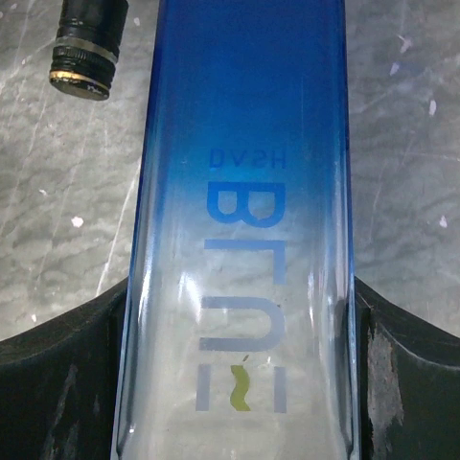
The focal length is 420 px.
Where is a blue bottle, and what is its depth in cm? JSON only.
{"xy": [238, 369], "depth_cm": 10.1}
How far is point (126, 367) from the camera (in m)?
0.10
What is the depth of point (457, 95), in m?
0.24
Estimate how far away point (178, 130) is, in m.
0.12
